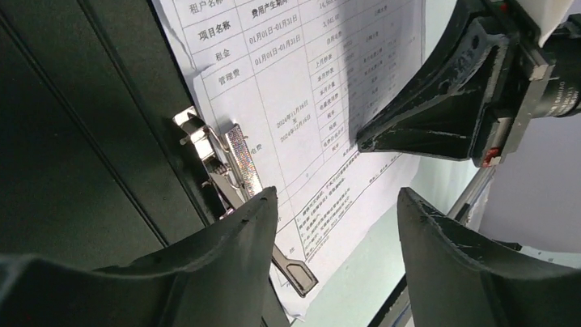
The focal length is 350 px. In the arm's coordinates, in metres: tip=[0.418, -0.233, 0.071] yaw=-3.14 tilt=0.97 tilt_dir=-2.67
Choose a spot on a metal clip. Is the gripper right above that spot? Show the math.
Metal clip: pixel (231, 169)
Spot straight below the gripper: (251, 156)
Error right in the image ≈ -0.014 m
Error up in the image ≈ 0.000 m
Image right, in the arm's axes = (cos(yaw), sin(yaw)) = (cos(-3.14), sin(-3.14)) = (-1.000, -0.002)
Image up, in the arm's axes = (-sin(yaw), cos(yaw)) = (0.002, -1.000)
Move = error right × image right + error up × image up = -0.014 × (-1.000, -0.002) + 0.000 × (0.002, -1.000) = (0.014, 0.000) m
Target = tip + move = (0.418, -0.233) + (0.014, 0.000) = (0.432, -0.233) m
Length of the move = √(0.014² + 0.000²) = 0.014 m
Lined up (within 0.02 m)? 0.014 < 0.02, so yes
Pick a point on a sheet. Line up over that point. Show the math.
Sheet: pixel (293, 27)
Spot straight below the gripper: (251, 156)
Error right in the image ≈ 0.035 m
Error up in the image ≈ 0.059 m
Image right, in the arm's axes = (cos(yaw), sin(yaw)) = (cos(-3.14), sin(-3.14)) = (-1.000, -0.002)
Image up, in the arm's axes = (-sin(yaw), cos(yaw)) = (0.002, -1.000)
Move = error right × image right + error up × image up = 0.035 × (-1.000, -0.002) + 0.059 × (0.002, -1.000) = (-0.035, -0.059) m
Target = tip + move = (0.418, -0.233) + (-0.035, -0.059) = (0.383, -0.292) m
Length of the move = √((-0.035)² + (-0.059)²) = 0.069 m
Lined up to begin with (within 0.02 m)? 0.069 ≥ 0.02, so no
